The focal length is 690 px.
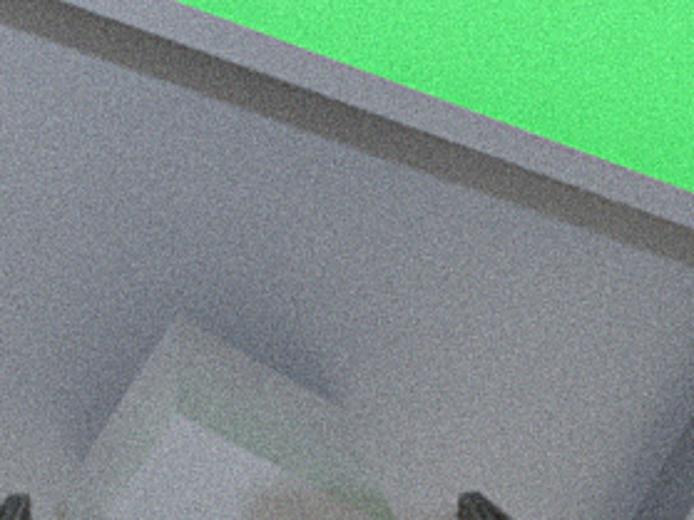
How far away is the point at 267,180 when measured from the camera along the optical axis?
162 mm

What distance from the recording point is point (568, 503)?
0.677 ft

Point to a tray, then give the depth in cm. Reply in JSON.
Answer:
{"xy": [26, 262], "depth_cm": 15.3}

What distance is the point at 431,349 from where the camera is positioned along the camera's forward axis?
0.602ft

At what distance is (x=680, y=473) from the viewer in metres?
0.204

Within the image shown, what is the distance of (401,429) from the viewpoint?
0.617 feet
